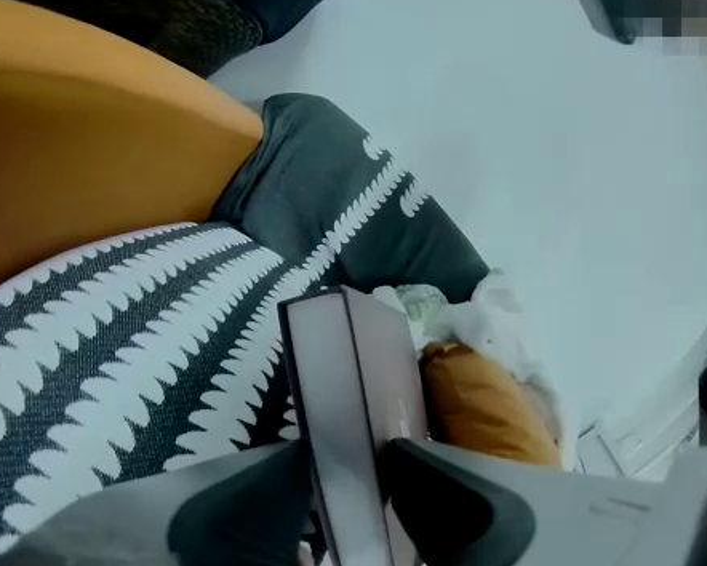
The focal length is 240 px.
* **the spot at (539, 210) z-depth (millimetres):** 550
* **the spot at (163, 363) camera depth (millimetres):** 132
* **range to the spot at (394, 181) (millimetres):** 469
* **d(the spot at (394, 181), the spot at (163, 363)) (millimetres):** 472
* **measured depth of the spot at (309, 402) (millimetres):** 97
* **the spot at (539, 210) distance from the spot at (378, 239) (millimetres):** 454
